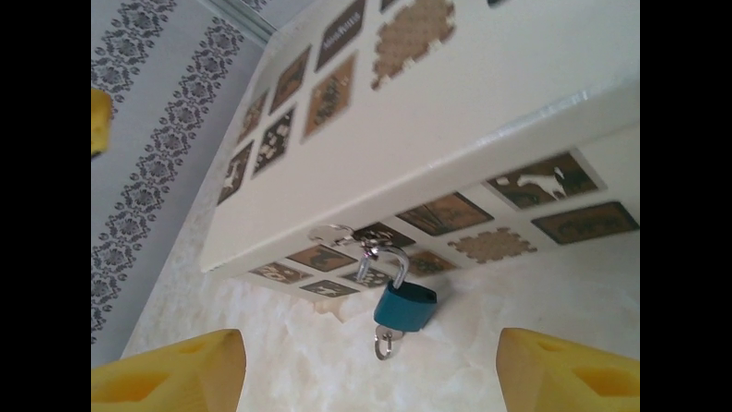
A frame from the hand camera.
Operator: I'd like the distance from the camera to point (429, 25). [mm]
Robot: 128 millimetres
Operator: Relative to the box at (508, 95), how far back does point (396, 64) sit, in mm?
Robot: 45 millimetres
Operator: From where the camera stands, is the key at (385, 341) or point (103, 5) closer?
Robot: The key at (385, 341)
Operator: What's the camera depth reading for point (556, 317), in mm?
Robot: 139 millimetres
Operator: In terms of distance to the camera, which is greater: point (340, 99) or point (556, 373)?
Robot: Point (340, 99)
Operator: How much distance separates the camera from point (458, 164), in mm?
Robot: 103 millimetres
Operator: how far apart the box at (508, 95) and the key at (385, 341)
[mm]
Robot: 151 millimetres
